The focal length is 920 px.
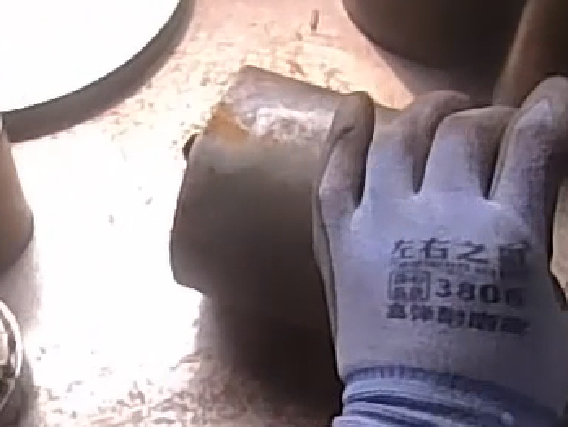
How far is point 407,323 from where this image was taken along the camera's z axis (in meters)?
0.341

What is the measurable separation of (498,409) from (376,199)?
0.092 m

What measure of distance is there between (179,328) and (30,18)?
231 millimetres

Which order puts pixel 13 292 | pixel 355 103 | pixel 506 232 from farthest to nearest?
pixel 13 292
pixel 355 103
pixel 506 232

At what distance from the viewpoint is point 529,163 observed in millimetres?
334

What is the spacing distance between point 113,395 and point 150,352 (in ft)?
0.099

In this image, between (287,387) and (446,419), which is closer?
(446,419)

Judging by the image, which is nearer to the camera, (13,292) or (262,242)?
(262,242)

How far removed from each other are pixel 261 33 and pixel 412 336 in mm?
312

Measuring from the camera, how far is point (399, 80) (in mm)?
583

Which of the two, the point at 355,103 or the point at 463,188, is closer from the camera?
the point at 463,188

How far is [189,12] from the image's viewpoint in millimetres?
611

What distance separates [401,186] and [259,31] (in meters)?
0.270

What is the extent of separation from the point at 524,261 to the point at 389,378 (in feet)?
0.222

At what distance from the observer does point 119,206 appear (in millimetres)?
518

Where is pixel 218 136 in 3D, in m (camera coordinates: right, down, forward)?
(-0.029, -0.034, 0.403)

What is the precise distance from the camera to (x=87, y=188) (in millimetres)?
524

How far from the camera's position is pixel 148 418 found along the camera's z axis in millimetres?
444

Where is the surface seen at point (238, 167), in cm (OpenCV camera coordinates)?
(-2.0, -2.0, 39.7)

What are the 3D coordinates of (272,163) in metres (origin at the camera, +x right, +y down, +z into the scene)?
(-0.005, -0.021, 0.396)

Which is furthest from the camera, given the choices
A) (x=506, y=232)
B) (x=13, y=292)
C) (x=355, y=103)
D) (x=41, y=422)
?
(x=13, y=292)

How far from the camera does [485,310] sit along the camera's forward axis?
0.329m

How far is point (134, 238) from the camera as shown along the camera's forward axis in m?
0.508
